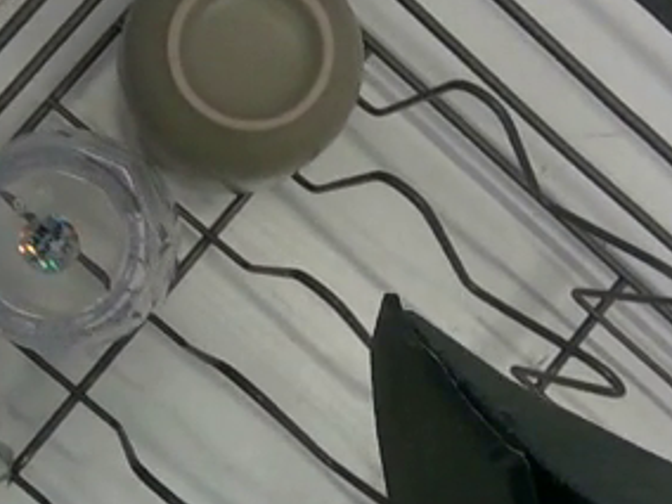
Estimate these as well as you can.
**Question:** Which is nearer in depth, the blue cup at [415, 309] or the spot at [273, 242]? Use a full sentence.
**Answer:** I don't see the blue cup anywhere in the frame.

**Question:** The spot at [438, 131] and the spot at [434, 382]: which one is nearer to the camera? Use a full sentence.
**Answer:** Out of the spot at [438, 131] and the spot at [434, 382], closest to the camera is the spot at [434, 382].

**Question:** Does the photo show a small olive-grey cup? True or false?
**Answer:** True

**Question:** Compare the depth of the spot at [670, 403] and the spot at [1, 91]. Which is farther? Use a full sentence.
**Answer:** From the camera's viewpoint, the farther of the spot at [670, 403] and the spot at [1, 91] is the spot at [670, 403].

